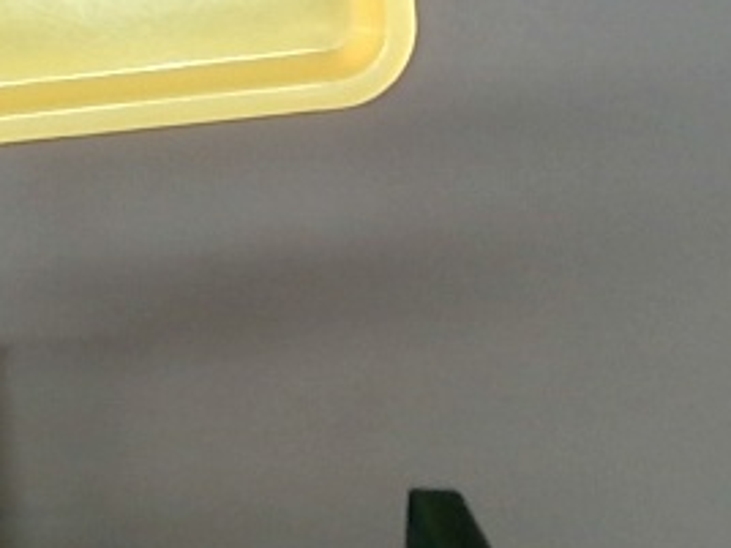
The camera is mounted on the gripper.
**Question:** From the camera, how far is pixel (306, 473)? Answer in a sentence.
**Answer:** Looking through the camera, pixel (306, 473) is about 56.2 centimeters away.

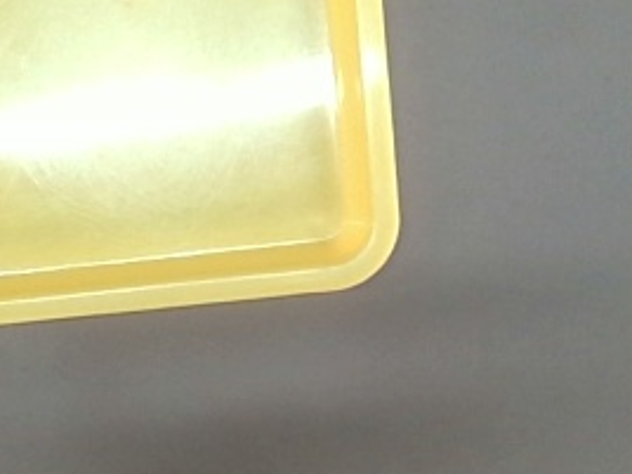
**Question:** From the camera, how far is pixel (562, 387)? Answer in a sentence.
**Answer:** Looking through the camera, pixel (562, 387) is about 54.0 centimeters away.

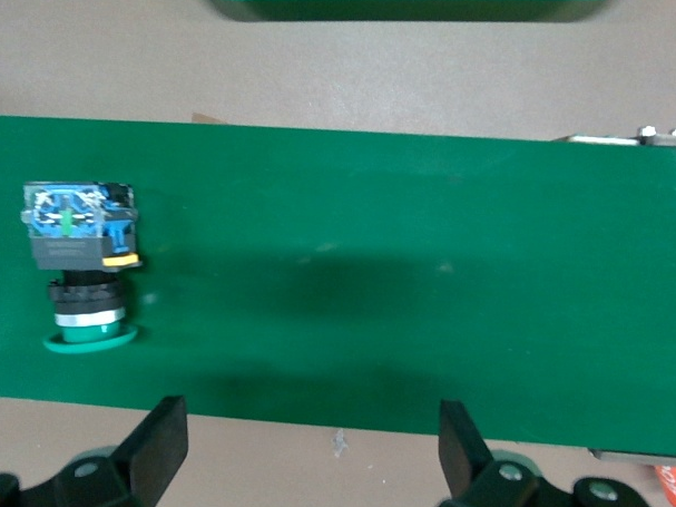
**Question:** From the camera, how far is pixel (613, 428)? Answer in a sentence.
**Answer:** Looking through the camera, pixel (613, 428) is about 21.2 centimeters away.

